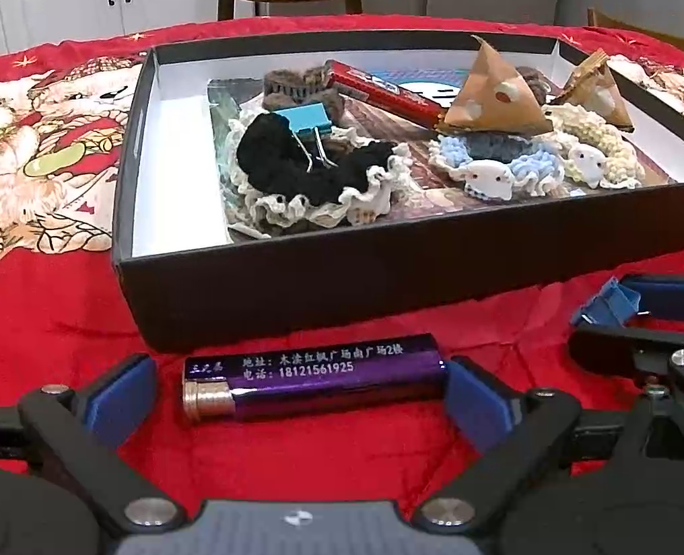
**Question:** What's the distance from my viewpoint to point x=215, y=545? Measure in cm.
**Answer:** 5.5 cm

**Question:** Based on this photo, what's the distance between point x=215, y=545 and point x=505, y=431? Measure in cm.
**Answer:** 7.2 cm

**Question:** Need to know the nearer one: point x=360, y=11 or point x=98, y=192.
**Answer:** point x=98, y=192

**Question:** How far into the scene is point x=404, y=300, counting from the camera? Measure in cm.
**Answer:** 17.8 cm

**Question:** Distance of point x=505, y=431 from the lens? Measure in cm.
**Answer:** 10.5 cm

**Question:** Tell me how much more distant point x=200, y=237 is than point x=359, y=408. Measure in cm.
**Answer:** 4.2 cm

